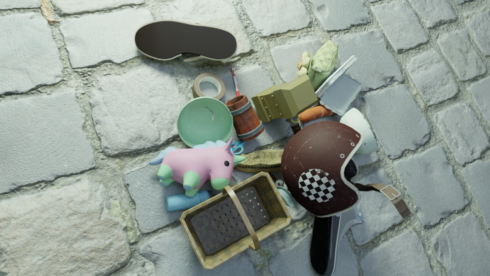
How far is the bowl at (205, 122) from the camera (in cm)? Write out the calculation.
Edges: (176, 122), (233, 122)
Actual span across the view: about 15.5 cm
Span in pixels = 233 - 176 = 57 px
Focal length: about 350 px
Depth = focal length * actual span / span in pixels = 350 * 15.5 / 57 = 95.2 cm
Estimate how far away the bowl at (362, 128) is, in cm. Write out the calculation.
Edges: (348, 110), (370, 153)
Actual span across the view: about 15.3 cm
Span in pixels = sqrt((370 - 348)^2 + (153 - 110)^2) = 48 px
Depth = focal length * actual span / span in pixels = 350 * 15.3 / 48 = 111.6 cm
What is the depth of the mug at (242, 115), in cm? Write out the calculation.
Edges: (234, 97), (254, 138)
Actual span across the view: about 13.1 cm
Span in pixels = sqrt((254 - 234)^2 + (138 - 97)^2) = 46 px
Depth = focal length * actual span / span in pixels = 350 * 13.1 / 46 = 99.7 cm
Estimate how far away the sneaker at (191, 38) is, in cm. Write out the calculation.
Edges: (134, 39), (236, 42)
Actual span across the view: about 30.3 cm
Span in pixels = sqrt((236 - 134)^2 + (42 - 39)^2) = 102 px
Depth = focal length * actual span / span in pixels = 350 * 30.3 / 102 = 104.0 cm
